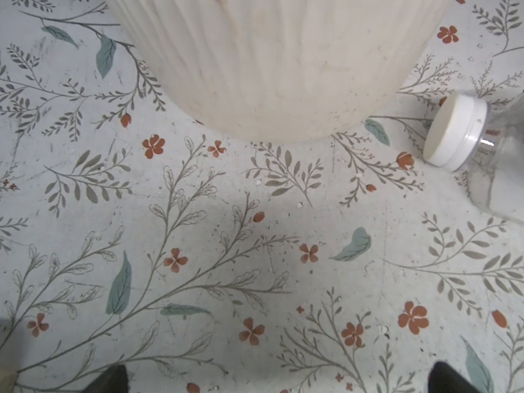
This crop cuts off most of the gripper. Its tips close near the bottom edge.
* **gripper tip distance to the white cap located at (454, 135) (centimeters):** 15
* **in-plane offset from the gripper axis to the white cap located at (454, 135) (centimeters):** right: 10, up: 5
